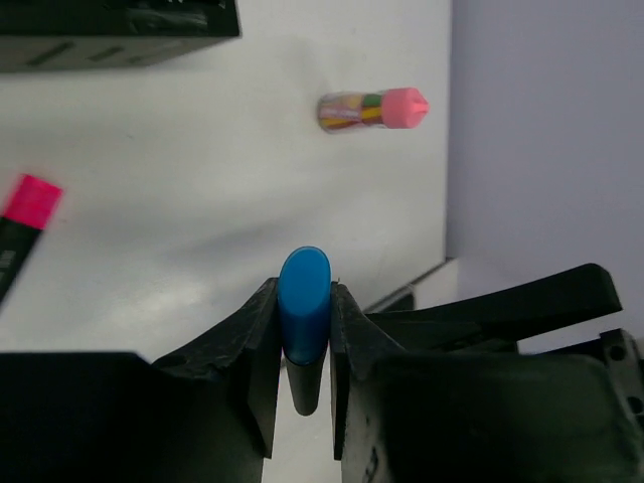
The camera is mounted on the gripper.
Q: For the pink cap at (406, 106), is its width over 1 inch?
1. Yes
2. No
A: 1.
